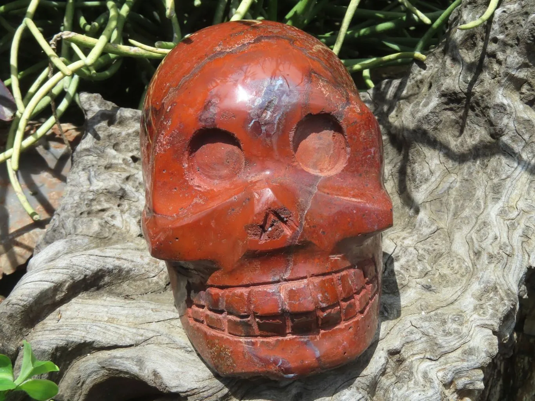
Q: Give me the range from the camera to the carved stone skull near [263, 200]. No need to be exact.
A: 0.34 m
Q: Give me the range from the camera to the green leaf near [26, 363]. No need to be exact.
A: 0.35 m
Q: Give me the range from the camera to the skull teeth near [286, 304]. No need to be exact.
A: 0.35 m
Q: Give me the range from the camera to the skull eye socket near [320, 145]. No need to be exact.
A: 0.36 m
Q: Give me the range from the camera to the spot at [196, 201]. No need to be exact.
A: 0.36 m
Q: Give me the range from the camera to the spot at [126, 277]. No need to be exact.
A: 0.45 m
